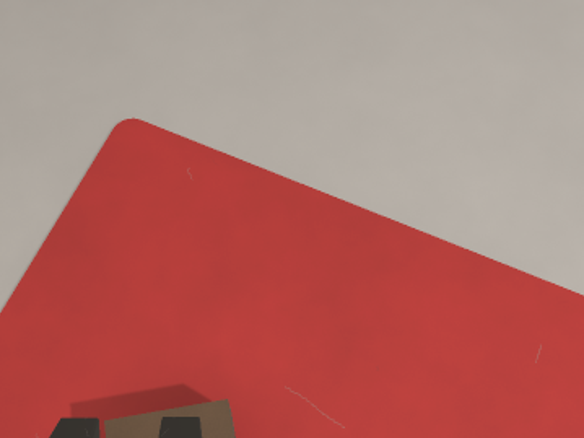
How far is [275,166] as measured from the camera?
0.416 meters

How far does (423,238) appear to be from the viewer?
397 millimetres

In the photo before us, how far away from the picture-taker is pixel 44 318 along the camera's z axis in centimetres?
36.9

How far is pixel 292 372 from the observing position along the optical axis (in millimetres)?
363

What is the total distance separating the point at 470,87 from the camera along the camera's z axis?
443 mm

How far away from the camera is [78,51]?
0.446 metres

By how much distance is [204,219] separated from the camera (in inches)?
15.64

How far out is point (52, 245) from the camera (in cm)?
38.7
